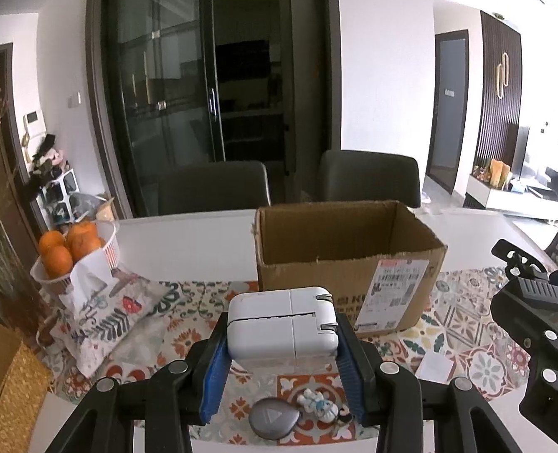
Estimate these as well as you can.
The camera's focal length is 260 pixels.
Query: What's the depth of the spot at pixel 84,367 in this frame?
(a) 256 mm
(b) 1794 mm
(c) 490 mm
(d) 937 mm
Result: a
Query: Give me the depth of the spot at pixel 81,290.
(a) 613 mm
(b) 436 mm
(c) 310 mm
(d) 862 mm
Result: c
Query: What depth would a depth sensor at the camera report for the spot at pixel 446,325?
(a) 205 mm
(b) 571 mm
(c) 342 mm
Result: c
Query: Depth-wise, which is further back, the spot at pixel 391,74 or the spot at pixel 116,218?
(a) the spot at pixel 391,74
(b) the spot at pixel 116,218
Result: b
